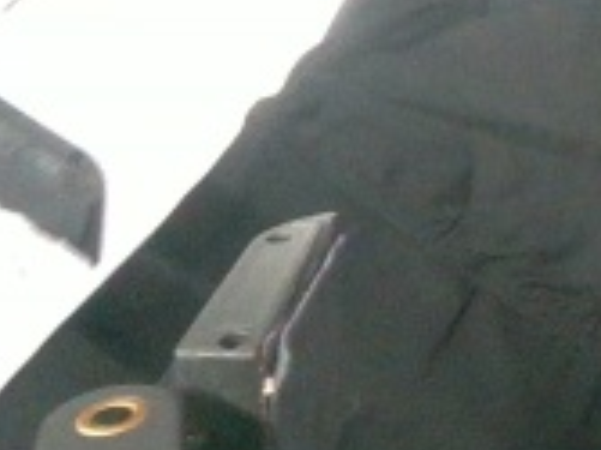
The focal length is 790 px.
Q: How far into the scene is point column 390, row 124, counting from the camera? A rough figure will do. Spell it out.
A: Two hundred thirty-six millimetres
Q: How far into the scene is point column 394, row 340, counting from the camera? A rough figure will do. Spell it out.
A: One hundred ninety-nine millimetres
Q: How far into the scene is point column 120, row 63, counting from the camera? A rough figure will do. Spell it out.
A: Three hundred twenty-seven millimetres
Q: How far into the scene is point column 538, row 19, counting from the camera? A rough figure will do. Spell it out.
A: Two hundred thirty millimetres
Q: How far into the scene is point column 224, row 207, counting from the camera? A rough figure will do. Spell it out.
A: Two hundred fifty-four millimetres
